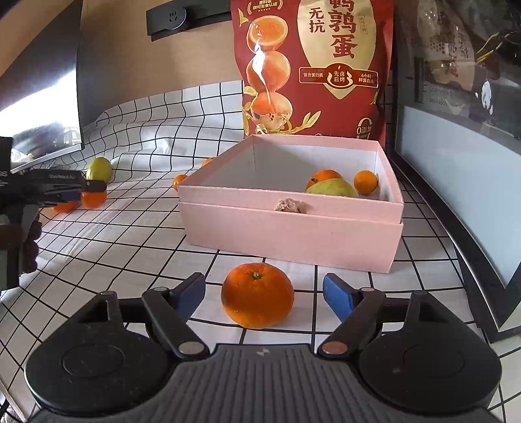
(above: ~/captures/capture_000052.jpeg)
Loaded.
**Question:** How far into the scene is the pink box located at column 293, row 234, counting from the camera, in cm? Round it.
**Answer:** 20

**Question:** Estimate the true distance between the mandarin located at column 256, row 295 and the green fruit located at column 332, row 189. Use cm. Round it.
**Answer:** 12

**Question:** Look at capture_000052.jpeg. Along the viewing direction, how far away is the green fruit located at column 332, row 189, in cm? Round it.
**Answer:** 21

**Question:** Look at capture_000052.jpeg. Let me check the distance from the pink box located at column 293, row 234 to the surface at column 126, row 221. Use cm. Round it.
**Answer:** 24

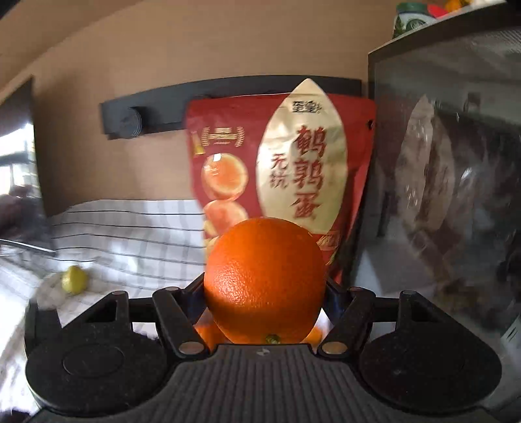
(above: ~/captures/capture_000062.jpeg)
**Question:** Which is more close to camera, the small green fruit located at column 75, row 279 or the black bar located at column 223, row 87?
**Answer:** black bar

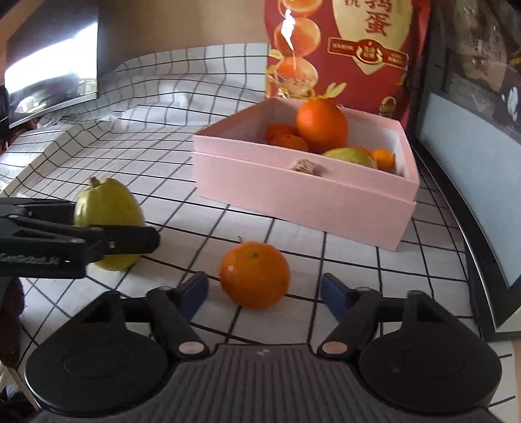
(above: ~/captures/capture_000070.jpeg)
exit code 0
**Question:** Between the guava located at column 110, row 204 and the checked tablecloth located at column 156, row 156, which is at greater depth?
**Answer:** checked tablecloth

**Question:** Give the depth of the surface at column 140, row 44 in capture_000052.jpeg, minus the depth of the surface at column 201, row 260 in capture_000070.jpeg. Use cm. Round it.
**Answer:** 23

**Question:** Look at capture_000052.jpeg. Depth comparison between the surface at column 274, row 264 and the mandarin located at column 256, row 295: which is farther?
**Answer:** surface at column 274, row 264

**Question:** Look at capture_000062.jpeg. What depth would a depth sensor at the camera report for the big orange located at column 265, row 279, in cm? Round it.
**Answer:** 9

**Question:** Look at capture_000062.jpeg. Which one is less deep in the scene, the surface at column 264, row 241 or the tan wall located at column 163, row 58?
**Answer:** surface at column 264, row 241

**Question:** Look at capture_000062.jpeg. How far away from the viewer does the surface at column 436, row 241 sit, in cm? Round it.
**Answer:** 19

